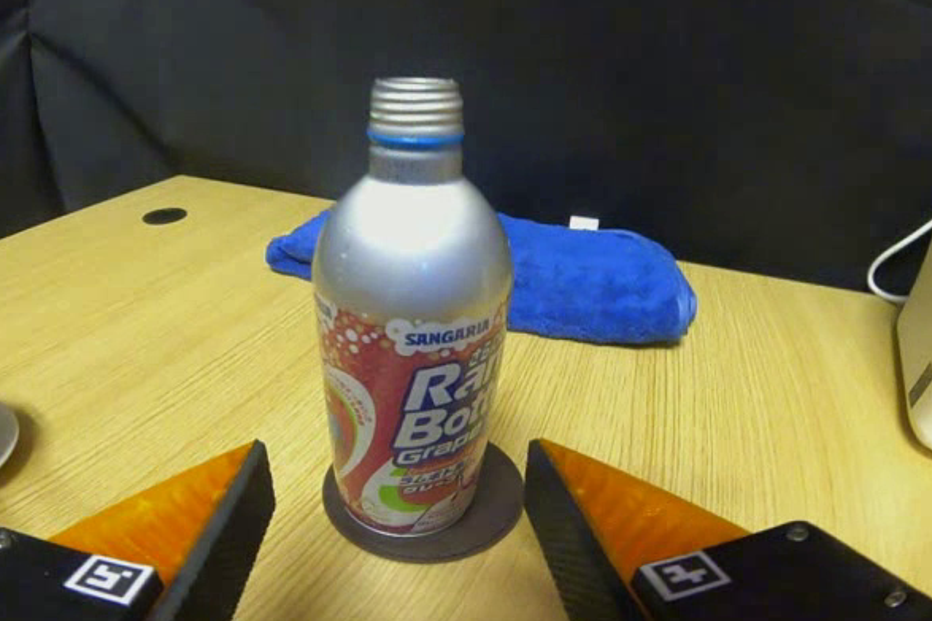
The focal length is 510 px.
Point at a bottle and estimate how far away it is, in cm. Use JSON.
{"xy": [412, 269], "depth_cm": 11.9}
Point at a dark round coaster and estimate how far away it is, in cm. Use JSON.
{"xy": [489, 520], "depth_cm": 17.9}
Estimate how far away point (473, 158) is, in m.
0.471
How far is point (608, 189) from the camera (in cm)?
42.3
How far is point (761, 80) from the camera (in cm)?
30.6
